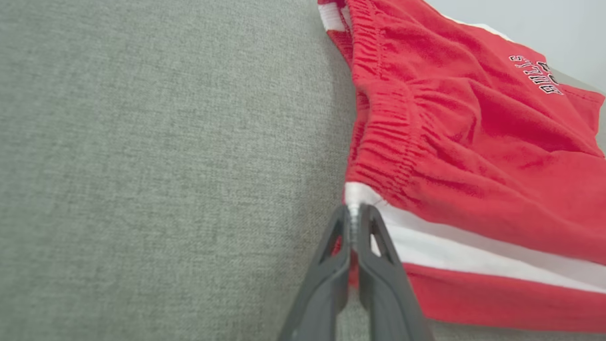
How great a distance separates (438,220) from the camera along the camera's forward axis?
118 mm

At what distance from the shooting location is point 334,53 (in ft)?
0.657

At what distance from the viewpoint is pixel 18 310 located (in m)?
0.091

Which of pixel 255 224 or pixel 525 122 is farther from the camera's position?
pixel 525 122

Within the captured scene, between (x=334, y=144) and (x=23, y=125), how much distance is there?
113 mm

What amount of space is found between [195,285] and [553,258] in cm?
14.3

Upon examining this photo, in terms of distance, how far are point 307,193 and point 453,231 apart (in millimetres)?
59

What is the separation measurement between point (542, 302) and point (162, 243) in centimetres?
14.4

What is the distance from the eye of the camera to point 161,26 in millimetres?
168

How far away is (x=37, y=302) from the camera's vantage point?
0.305ft

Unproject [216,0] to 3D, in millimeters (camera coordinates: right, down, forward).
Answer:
(-50, -99, 199)

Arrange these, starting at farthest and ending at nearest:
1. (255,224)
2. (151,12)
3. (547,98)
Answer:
(547,98) → (151,12) → (255,224)

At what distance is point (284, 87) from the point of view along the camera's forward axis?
16.7 cm

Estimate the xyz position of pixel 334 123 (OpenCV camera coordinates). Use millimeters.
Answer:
(16, -23, 162)

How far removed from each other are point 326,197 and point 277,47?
9.6 centimetres

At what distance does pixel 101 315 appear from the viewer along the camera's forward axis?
9.5 centimetres

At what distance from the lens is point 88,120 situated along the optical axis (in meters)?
0.126

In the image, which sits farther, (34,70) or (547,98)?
(547,98)

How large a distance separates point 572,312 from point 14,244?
201 millimetres

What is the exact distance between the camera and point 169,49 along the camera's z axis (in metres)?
0.160

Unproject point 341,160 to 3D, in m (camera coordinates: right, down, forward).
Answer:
(0.018, -0.004, 0.149)

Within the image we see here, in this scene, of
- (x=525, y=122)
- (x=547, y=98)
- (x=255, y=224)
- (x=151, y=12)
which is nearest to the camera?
(x=255, y=224)
